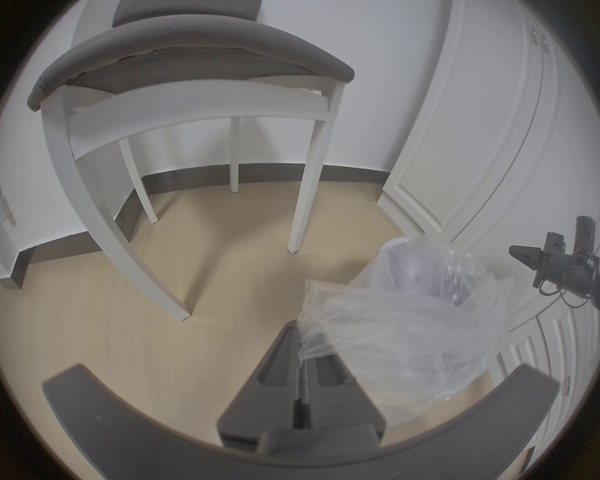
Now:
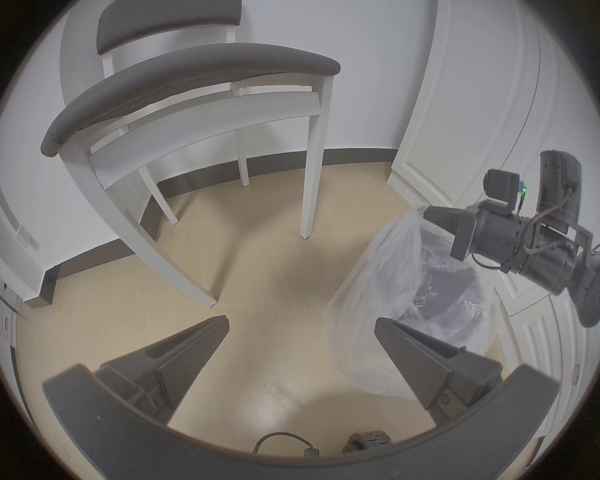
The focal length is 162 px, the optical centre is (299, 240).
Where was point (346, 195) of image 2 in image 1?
[336, 212]
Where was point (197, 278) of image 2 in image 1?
[171, 285]
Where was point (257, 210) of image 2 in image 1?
[244, 218]
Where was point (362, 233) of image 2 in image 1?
[351, 252]
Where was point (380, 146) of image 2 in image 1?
[372, 167]
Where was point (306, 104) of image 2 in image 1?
[314, 107]
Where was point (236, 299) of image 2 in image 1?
[212, 314]
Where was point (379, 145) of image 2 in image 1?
[371, 166]
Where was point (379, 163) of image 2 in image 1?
[370, 184]
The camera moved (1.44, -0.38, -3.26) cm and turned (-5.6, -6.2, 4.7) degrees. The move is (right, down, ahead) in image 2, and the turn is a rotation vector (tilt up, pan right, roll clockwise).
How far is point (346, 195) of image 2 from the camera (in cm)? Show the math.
Match in image 1: (336, 212)
Lens distortion: small
Without the rotation = (336, 212) rotated by (5.6, 6.2, -4.7) degrees = (353, 190)
Shift in x = 353 − 346 = 7 px, too small to triangulate
Depth ≈ 65.7 cm
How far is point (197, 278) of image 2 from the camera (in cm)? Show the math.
Match in image 1: (171, 285)
Lens distortion: too large to triangulate
Depth ≈ 40.8 cm
